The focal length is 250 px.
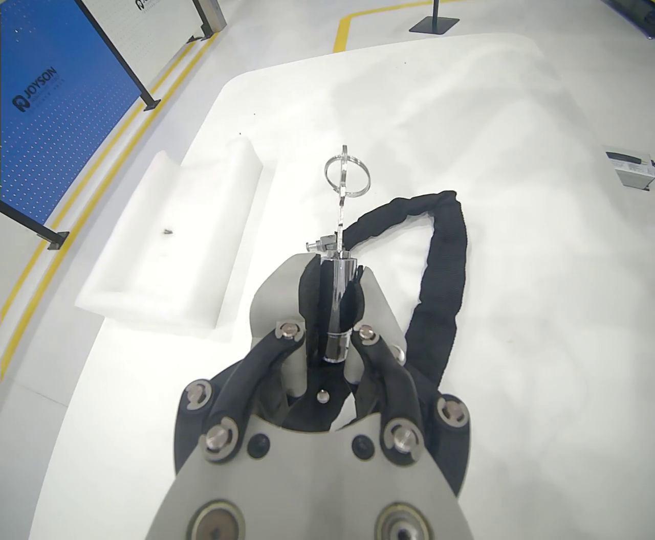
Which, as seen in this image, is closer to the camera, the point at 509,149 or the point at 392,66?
the point at 509,149

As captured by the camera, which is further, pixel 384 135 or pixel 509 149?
pixel 384 135

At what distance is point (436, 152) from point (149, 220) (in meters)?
0.384

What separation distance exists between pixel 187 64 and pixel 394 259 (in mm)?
3444

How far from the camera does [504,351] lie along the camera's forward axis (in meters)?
0.187

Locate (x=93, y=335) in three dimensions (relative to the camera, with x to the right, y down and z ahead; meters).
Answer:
(-1.039, 0.287, 1.104)

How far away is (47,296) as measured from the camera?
4.377 ft

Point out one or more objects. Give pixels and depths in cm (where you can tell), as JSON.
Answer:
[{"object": "key", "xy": [341, 220]}, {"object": "chrome lock cylinder", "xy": [334, 307], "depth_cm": 11.1}, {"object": "small box", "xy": [630, 166]}]

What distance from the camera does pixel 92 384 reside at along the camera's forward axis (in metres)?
0.257

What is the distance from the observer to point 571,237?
0.701 ft

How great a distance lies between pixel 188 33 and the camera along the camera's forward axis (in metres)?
2.476

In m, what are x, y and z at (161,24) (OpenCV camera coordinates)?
(-1.468, -2.423, 2.142)

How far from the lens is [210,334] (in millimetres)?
254

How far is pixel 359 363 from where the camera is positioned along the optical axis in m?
0.084

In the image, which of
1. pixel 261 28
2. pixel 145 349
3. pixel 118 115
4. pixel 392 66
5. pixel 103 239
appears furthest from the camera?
pixel 261 28

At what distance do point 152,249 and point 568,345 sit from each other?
437 millimetres

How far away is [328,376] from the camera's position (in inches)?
4.39

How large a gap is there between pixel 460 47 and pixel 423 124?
0.219 metres
